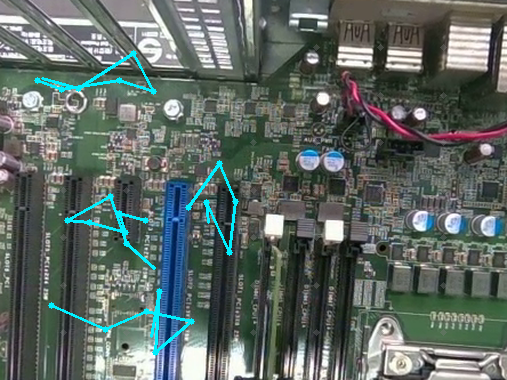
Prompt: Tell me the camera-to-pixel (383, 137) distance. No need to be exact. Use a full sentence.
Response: From where the picture was taken, pixel (383, 137) is about 182 mm away.

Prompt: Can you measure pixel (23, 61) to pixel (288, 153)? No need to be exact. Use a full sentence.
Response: A straight line from pixel (23, 61) to pixel (288, 153) would be 112 mm long.

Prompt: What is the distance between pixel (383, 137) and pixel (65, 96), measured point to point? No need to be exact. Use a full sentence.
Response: Pixel (383, 137) and pixel (65, 96) are 130 mm apart.

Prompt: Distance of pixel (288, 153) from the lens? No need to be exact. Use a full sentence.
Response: In this image, the depth of pixel (288, 153) is roughly 184 mm.

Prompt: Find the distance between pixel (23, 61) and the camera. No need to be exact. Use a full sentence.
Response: The z-distance from the camera to pixel (23, 61) is 180 mm.

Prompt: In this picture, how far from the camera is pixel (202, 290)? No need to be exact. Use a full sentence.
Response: Seen from the camera, pixel (202, 290) lies at a depth of 182 mm.

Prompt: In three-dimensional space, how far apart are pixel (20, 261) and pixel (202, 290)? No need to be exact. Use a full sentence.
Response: The real-world distance between pixel (20, 261) and pixel (202, 290) is approximately 76 mm.

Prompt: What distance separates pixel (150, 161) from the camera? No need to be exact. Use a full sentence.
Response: The camera is separated from pixel (150, 161) by 182 mm.

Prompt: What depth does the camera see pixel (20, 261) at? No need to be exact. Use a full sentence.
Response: The distance from the camera to pixel (20, 261) is 179 mm.

